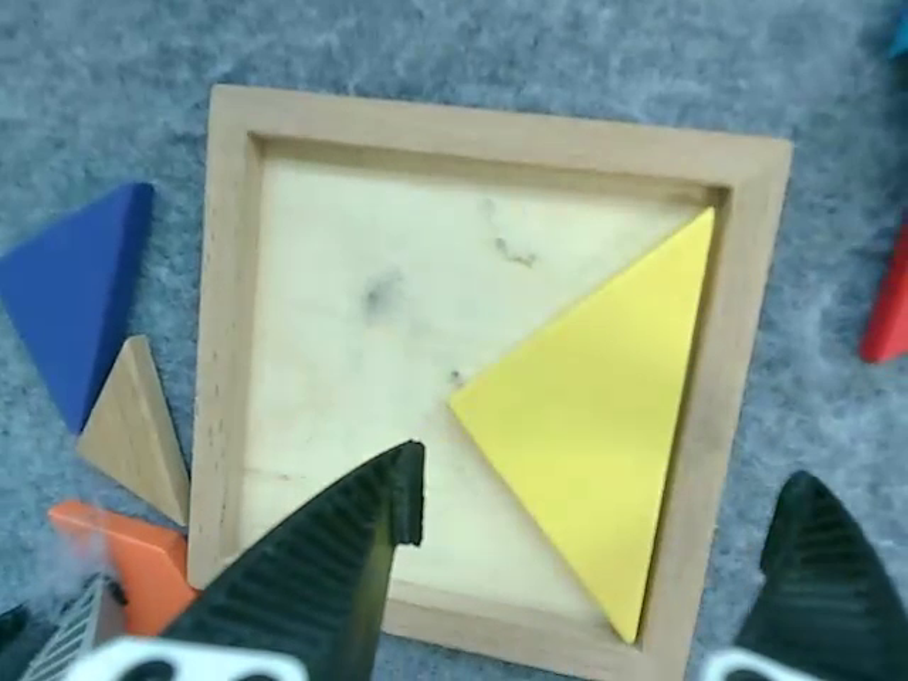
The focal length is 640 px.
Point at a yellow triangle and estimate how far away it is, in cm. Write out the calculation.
Pixel: (603, 412)
Endpoints: (461, 386), (675, 427)
Span in pixels = √((675 − 461)² + (427 − 386)²) = 218 px
True span ≈ 4.6 cm
Depth = focal length × true span / span in pixels = 640 × 4.6 / 218 = 13.5 cm
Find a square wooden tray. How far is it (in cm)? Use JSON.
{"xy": [230, 327], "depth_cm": 14.7}
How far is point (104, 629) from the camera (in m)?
0.147
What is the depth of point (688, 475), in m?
0.133
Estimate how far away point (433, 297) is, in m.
0.145
